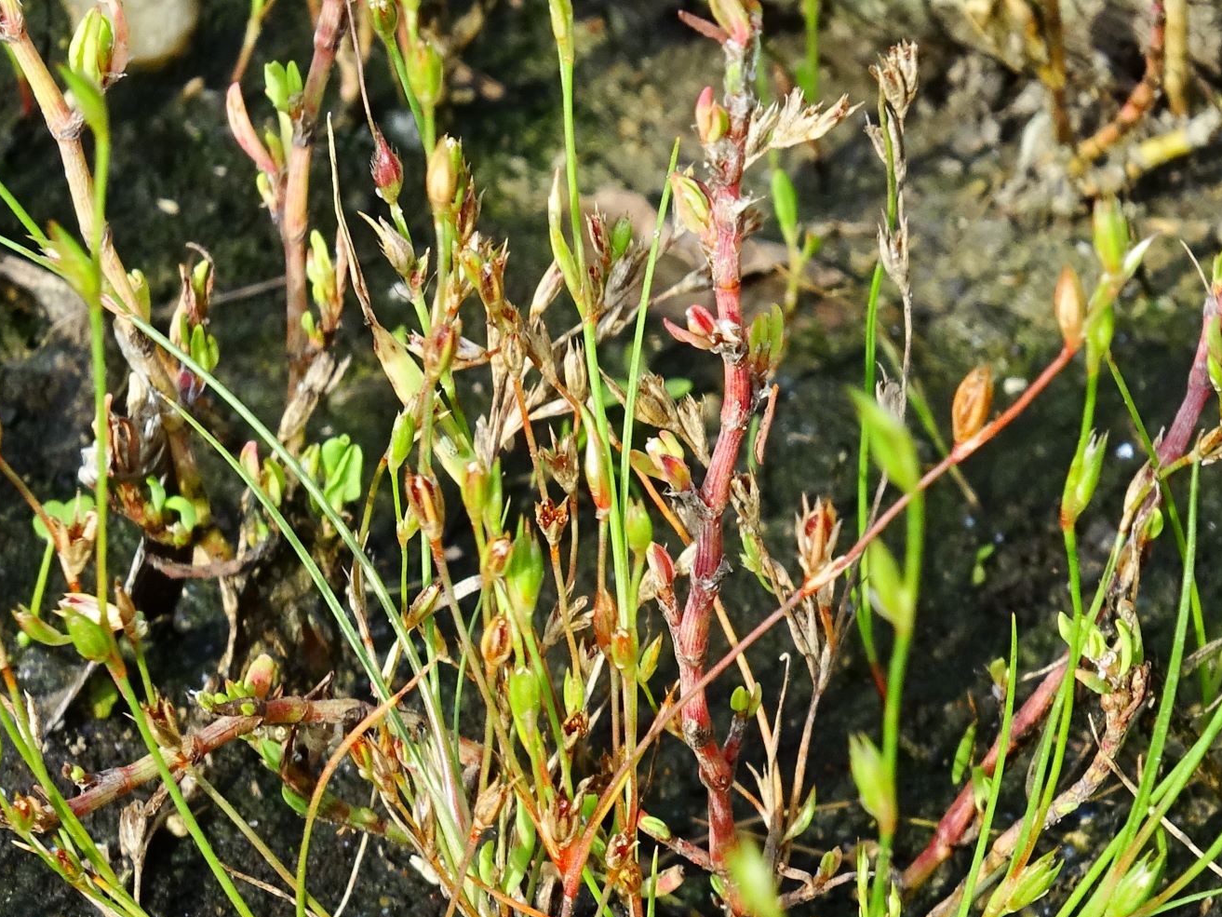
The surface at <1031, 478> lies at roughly 23.8 cm from the camera.
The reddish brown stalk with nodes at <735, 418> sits 16.3 cm from the camera.
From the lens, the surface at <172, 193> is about 25.4 cm away.
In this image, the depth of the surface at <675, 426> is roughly 17.2 cm.
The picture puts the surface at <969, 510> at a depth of 23.5 cm.
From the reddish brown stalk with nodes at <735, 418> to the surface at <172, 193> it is 11.0 cm.
